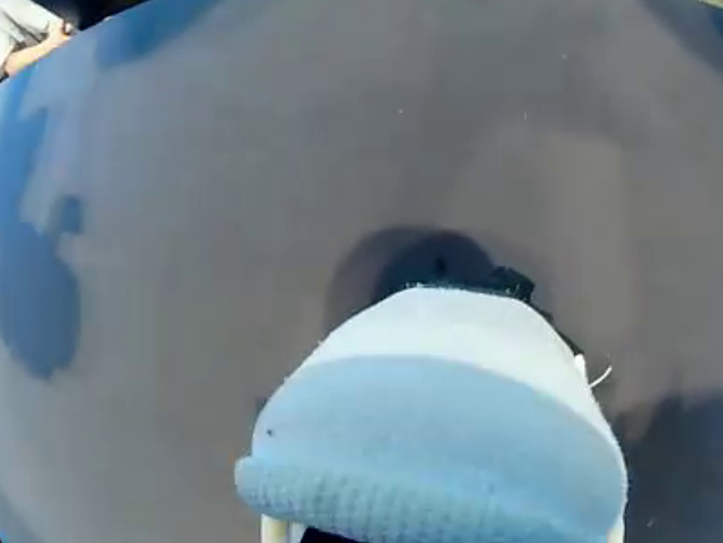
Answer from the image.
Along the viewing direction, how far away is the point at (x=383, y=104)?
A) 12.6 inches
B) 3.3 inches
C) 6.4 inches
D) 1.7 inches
C
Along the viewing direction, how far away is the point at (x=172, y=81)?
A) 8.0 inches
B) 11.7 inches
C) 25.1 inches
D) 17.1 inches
A
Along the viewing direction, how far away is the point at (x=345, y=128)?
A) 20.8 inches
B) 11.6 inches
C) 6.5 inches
C
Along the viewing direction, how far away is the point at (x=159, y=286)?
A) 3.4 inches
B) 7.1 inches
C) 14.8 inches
B
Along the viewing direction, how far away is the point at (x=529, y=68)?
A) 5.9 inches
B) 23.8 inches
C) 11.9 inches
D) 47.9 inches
A
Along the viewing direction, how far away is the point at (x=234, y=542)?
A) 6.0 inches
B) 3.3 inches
A
